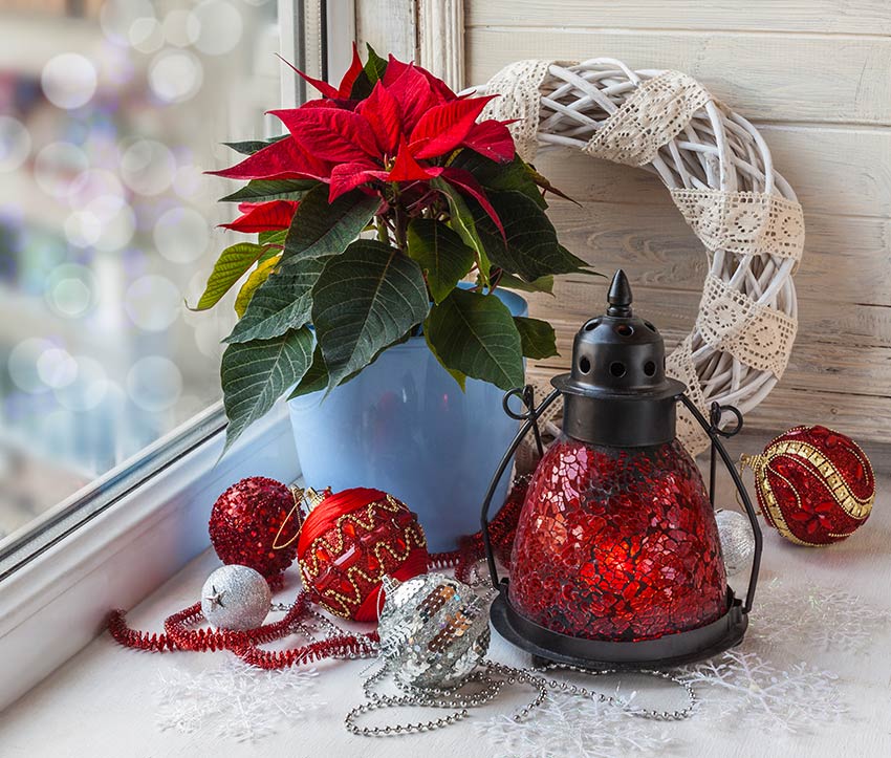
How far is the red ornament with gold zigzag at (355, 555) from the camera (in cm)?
81.2
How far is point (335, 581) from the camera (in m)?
0.806
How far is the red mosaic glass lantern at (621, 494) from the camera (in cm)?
73.2
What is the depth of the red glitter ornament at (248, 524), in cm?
89.3
